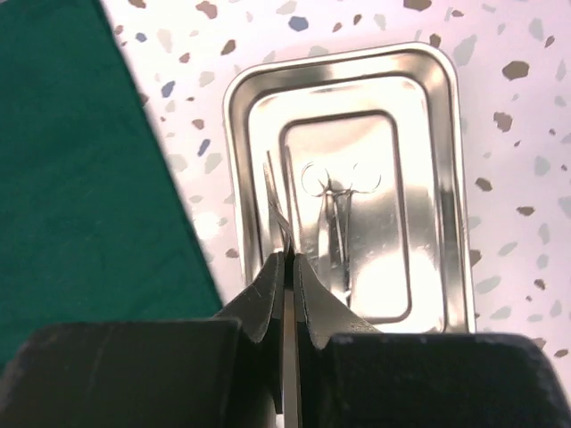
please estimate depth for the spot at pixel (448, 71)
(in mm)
around 228 mm
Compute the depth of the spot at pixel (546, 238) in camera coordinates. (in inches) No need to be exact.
around 11 in
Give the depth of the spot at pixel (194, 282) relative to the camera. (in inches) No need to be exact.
around 12 in
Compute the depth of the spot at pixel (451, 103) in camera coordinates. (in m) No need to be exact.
around 0.23 m
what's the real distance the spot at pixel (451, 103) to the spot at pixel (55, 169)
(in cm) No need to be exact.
around 32 cm
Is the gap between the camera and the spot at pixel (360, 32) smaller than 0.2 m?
no
